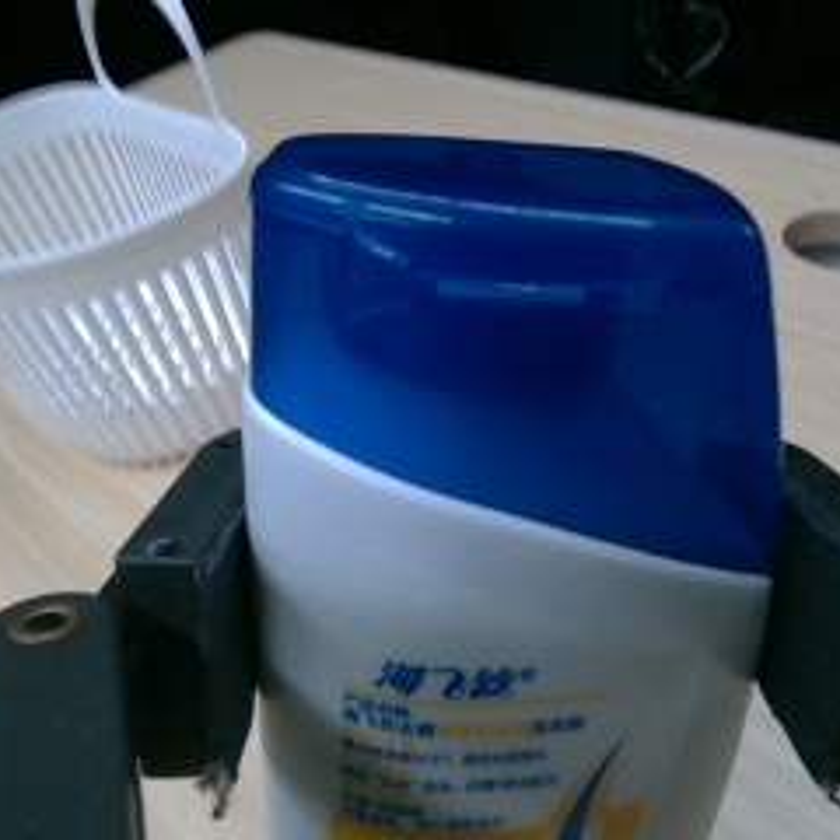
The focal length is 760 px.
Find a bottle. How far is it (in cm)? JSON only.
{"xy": [512, 393], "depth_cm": 6.4}
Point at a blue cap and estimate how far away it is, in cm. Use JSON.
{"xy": [512, 302], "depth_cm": 6.1}
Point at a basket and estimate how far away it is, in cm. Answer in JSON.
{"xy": [61, 215], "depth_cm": 35.7}
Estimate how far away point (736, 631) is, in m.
0.077
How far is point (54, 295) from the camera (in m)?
0.240
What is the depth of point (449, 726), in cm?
7.3
